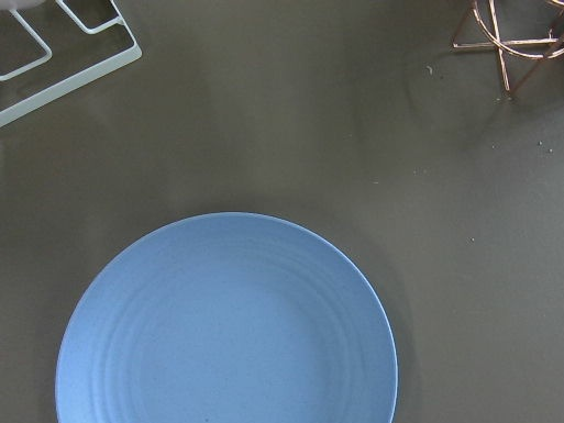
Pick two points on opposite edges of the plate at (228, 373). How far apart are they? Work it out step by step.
True size ≈ 22.6 cm
Edge pixels: (57, 370), (396, 370)
Size in the image = 396 − 57 = 339 px
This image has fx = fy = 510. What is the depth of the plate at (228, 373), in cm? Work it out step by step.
Distance = focal length × true size ÷ size in the image = 510 × 22.6 ÷ 339 = 34.0 cm
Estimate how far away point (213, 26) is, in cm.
39.9
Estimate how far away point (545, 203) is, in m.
0.412
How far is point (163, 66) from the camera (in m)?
0.391
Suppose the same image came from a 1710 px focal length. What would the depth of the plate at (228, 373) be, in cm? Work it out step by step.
Distance = focal length × true size ÷ size in the image = 1710 × 22.6 ÷ 339 = 114.0 cm
